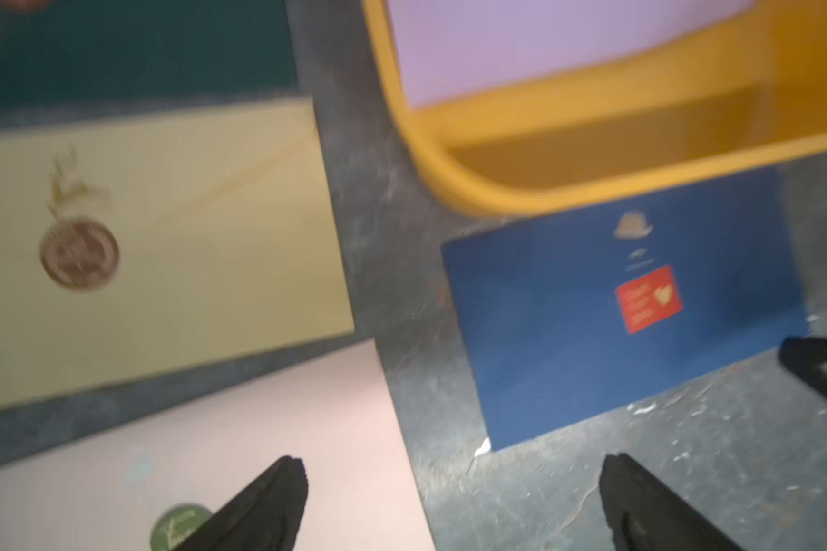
### If a line-scan sensor read this frame column by column starting from the left edge, which would it capture first, the navy envelope at pixel (560, 363) or the pink envelope at pixel (85, 497)?
a: the navy envelope
b: the pink envelope
b: the pink envelope

### From the camera's view, is it untrue that the navy envelope at pixel (560, 363) is not to the left of the tan paper envelope at pixel (209, 198)?
a: no
b: yes
a: no

